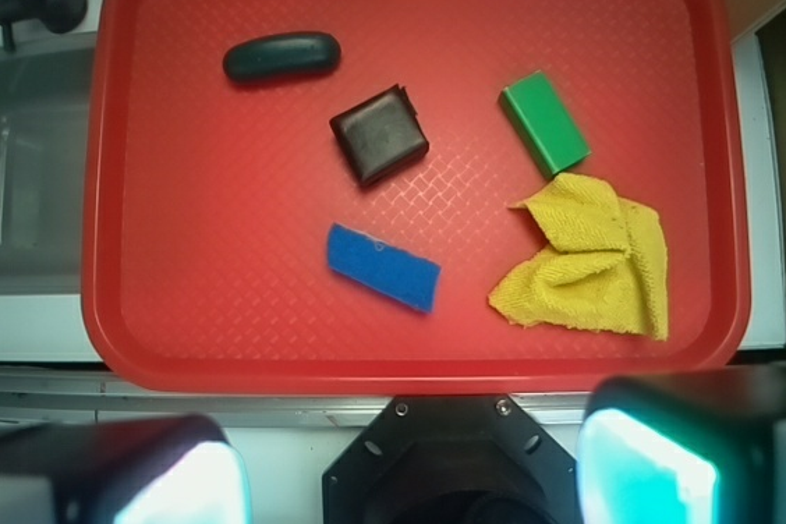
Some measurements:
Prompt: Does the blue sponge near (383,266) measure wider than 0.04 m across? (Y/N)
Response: N

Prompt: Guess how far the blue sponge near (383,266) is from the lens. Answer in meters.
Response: Looks like 0.255 m.

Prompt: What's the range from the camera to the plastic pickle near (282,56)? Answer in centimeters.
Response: Approximately 26.3 cm.

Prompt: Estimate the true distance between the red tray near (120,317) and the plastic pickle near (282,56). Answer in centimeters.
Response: Around 18.0 cm.

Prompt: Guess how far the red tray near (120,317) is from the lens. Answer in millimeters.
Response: Its depth is about 263 mm.

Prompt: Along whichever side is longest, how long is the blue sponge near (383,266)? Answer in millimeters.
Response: 65 mm, roughly.

